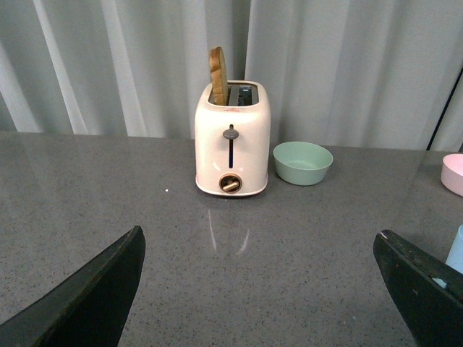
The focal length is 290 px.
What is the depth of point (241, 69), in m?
0.657
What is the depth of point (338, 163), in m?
0.663
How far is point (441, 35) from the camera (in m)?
0.587
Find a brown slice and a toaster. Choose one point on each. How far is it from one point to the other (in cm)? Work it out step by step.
Brown slice: pixel (215, 53), depth: about 48.8 cm
Toaster: pixel (232, 133), depth: about 43.9 cm
Gap in the image plane: about 14.6 cm
Depth gap = 48.8 - 43.9 = 4.9 cm
Total distance = sqrt(gap in the image plane^2 + depth gap^2) = sqrt(14.6^2 + 4.9^2) = 15.4 cm
